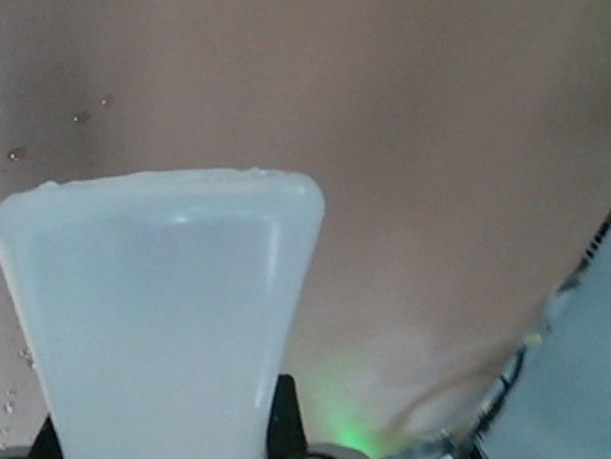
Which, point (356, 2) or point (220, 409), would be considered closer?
point (220, 409)

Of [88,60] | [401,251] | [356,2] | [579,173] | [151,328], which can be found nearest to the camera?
[151,328]

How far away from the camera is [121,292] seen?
0.417 feet

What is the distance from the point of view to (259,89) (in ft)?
1.56

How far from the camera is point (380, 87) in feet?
1.78

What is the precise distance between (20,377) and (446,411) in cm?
72.4

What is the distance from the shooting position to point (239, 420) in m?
0.13

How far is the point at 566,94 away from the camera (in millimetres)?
688

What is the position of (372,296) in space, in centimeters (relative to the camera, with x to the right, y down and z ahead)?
(6.8, 6.8, 75.4)

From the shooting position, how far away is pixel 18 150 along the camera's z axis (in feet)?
1.33

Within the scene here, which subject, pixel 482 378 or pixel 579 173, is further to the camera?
pixel 482 378

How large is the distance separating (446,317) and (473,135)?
30.0cm

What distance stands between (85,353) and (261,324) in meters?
0.03

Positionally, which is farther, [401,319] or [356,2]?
[401,319]

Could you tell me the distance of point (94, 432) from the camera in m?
0.13

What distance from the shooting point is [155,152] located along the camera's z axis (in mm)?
464

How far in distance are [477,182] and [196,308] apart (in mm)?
612

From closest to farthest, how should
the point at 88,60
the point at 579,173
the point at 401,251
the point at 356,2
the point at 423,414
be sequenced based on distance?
the point at 88,60, the point at 356,2, the point at 401,251, the point at 579,173, the point at 423,414

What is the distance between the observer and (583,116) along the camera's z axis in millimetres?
731

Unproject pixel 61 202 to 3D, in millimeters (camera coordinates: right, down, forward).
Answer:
(-46, -5, 127)

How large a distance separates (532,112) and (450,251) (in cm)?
17.5

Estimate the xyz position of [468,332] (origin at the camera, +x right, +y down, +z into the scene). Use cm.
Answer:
(20.6, 12.9, 94.6)
